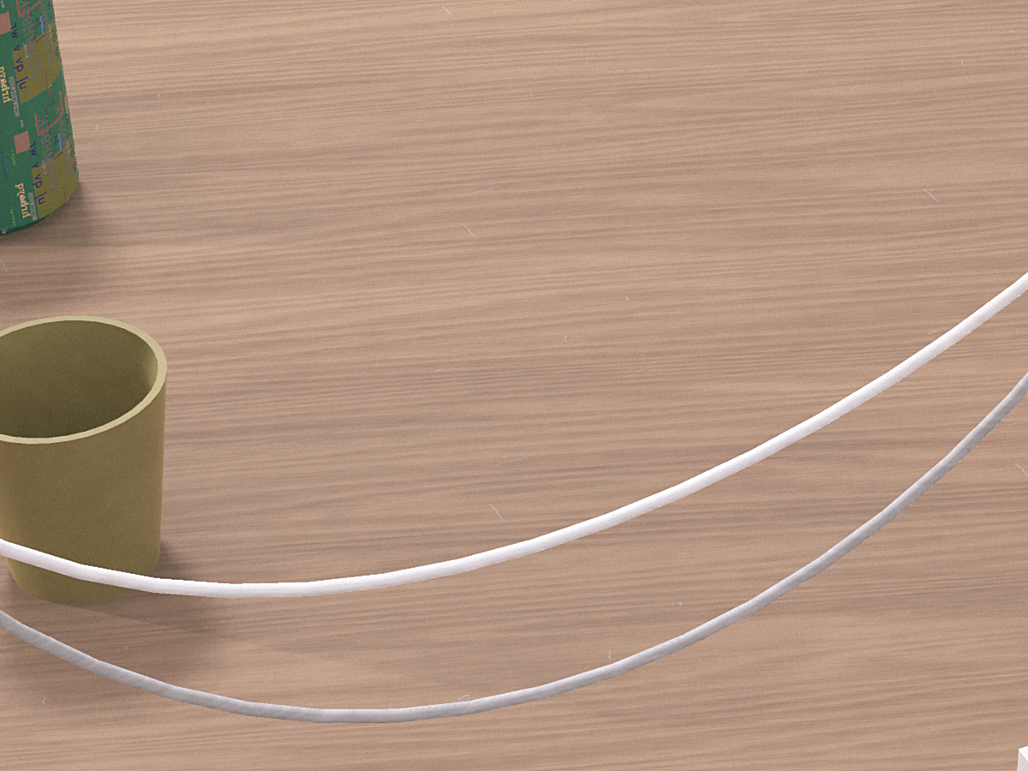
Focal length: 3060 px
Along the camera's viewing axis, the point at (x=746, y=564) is 106.9 centimetres out.
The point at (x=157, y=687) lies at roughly 77.2 centimetres from the camera.
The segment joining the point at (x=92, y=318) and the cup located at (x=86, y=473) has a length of 7.1 centimetres.
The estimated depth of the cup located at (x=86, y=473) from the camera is 102.8 centimetres.
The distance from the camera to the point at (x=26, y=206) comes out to 126.1 centimetres.
